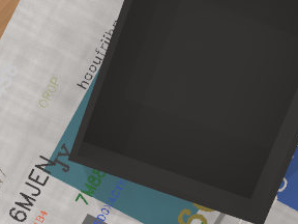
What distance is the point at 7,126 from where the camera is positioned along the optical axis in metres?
0.38

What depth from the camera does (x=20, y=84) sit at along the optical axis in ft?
1.23

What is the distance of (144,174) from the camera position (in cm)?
36.4

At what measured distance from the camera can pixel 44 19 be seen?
36.5 cm

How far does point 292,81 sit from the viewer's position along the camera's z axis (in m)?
0.37

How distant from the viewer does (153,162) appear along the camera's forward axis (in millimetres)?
384
